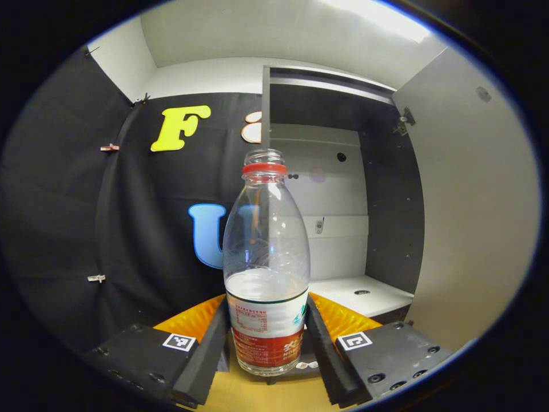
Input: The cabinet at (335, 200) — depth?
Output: 56.7 cm
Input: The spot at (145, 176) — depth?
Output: 68.0 cm
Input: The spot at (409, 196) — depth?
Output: 36.7 cm
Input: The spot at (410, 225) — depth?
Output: 35.8 cm
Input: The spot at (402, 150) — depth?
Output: 37.4 cm
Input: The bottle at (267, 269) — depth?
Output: 10.1 cm
